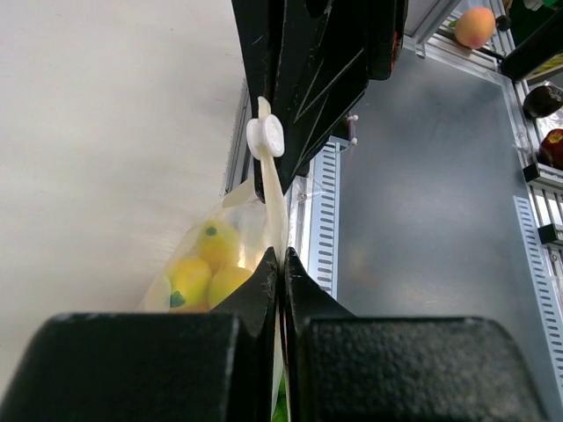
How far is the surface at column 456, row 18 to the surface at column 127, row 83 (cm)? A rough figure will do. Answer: 75 cm.
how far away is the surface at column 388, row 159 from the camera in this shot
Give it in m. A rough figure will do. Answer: 0.54 m.
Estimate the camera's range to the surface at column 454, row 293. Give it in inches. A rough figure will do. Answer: 19 in.
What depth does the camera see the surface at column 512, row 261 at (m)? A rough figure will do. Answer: 0.54 m.
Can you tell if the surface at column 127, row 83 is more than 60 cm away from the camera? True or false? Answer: False.
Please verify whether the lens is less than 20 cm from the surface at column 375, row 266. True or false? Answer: False.
